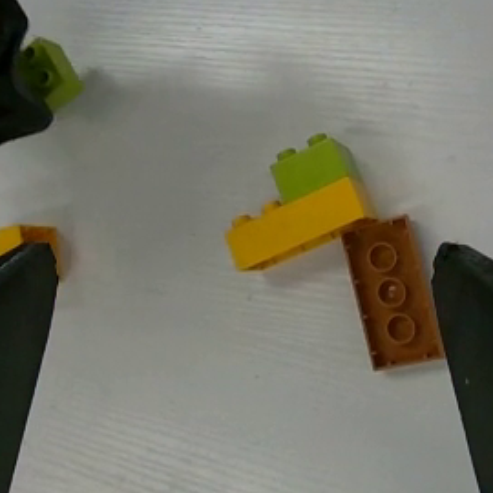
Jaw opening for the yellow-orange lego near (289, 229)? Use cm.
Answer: About 2 centimeters.
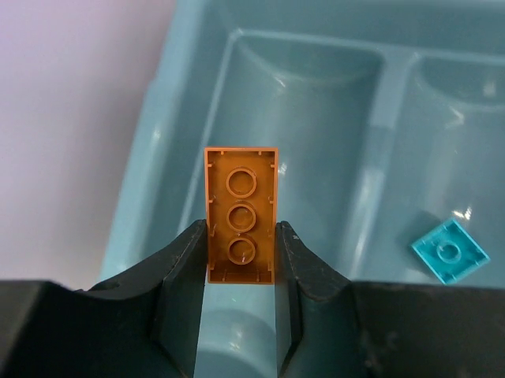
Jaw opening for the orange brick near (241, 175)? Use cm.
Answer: About 3 centimeters.
